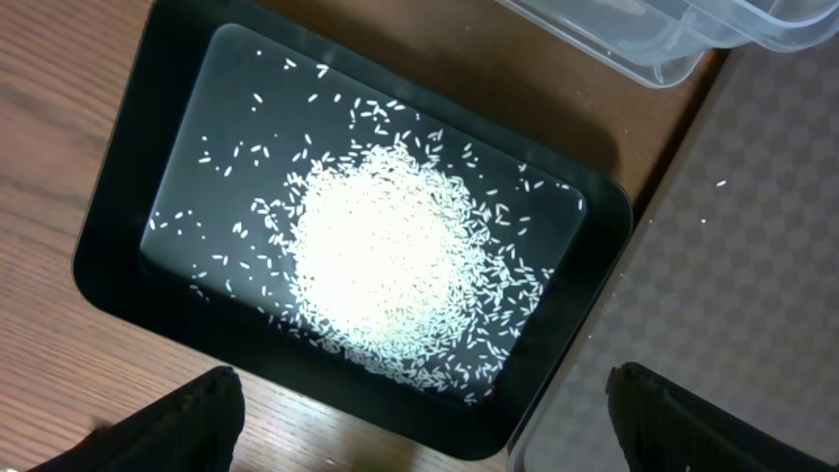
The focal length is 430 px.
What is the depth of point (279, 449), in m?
0.30
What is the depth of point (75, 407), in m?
0.30
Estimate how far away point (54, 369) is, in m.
0.29
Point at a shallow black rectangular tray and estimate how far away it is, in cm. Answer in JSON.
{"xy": [467, 432], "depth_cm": 27.8}
